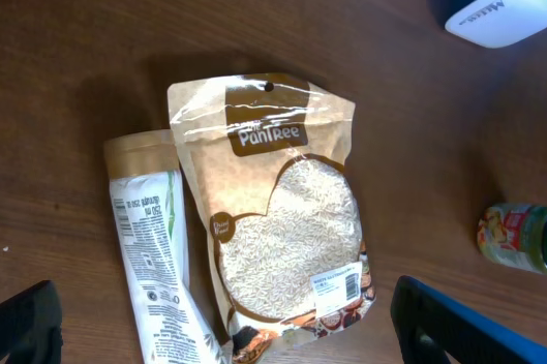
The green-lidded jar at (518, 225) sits 0.368 m from the gripper's fingertips.
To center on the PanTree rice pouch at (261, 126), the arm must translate right.
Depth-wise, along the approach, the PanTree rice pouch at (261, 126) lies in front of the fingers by 0.193 m.
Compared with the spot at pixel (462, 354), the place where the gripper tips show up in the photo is higher.
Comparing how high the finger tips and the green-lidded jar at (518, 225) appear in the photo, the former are lower.
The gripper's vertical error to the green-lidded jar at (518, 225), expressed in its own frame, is 0.113 m down.
